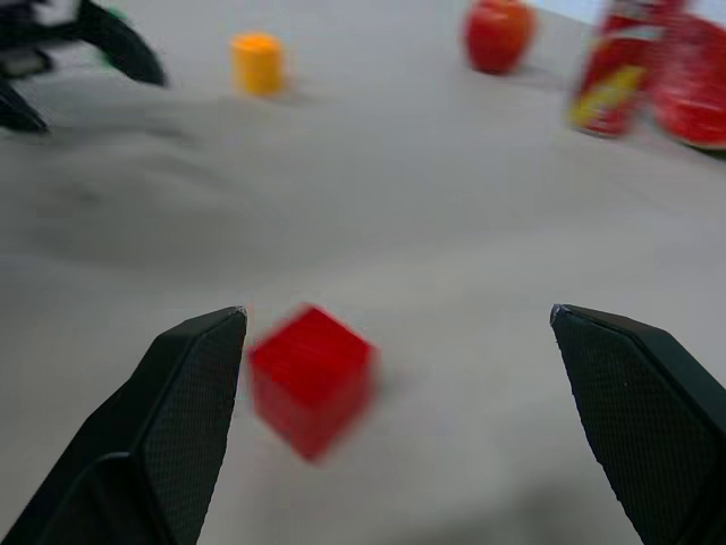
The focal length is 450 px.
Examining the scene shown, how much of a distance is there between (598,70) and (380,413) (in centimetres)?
33.3

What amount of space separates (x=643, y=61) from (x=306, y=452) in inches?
14.63

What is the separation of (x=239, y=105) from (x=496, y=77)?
263 millimetres

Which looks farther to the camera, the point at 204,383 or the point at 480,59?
the point at 480,59

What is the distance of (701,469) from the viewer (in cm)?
6.0

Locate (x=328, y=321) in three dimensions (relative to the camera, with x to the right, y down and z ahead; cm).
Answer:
(-1.0, 1.7, 15.4)

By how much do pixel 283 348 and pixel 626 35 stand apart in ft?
1.158

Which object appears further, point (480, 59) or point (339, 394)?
point (480, 59)

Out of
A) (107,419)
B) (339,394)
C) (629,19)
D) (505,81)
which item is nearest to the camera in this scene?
(107,419)

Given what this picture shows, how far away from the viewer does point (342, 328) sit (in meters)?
0.152

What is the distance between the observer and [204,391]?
2.99 inches

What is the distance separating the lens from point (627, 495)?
7.4cm

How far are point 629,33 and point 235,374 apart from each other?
0.382 m

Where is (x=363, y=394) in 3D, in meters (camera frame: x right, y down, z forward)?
(0.002, 0.043, 0.157)

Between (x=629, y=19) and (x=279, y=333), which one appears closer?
(x=279, y=333)

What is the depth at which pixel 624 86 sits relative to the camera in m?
0.345

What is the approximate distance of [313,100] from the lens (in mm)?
374

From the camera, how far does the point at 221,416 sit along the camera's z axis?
85 millimetres

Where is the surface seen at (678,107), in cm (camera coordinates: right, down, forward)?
(25.5, -13.1, 35.1)

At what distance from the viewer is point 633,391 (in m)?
0.072

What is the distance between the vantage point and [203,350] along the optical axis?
0.250 ft

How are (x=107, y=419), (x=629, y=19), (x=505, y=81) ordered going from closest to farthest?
1. (x=107, y=419)
2. (x=629, y=19)
3. (x=505, y=81)
